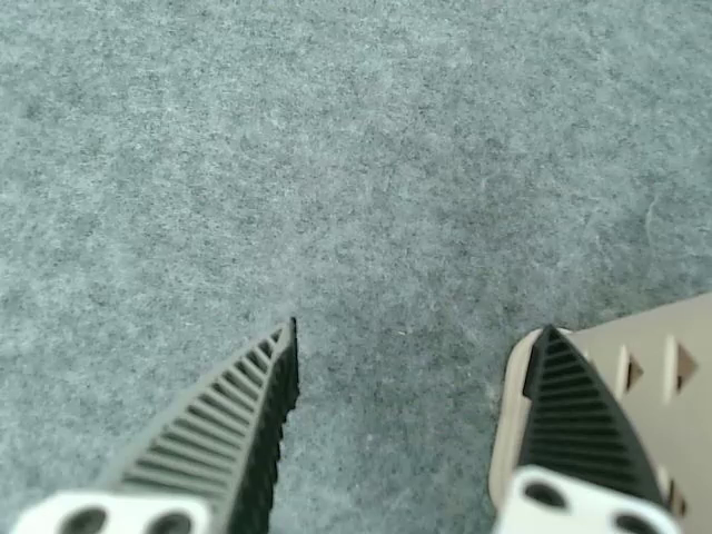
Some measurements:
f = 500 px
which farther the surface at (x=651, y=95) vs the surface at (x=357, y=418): The surface at (x=651, y=95)
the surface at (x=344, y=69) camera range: 8.3 inches
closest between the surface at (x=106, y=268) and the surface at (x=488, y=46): The surface at (x=106, y=268)
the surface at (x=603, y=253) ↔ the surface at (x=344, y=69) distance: 5.2 inches
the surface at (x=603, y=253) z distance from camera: 8.3 inches
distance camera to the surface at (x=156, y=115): 7.8 inches
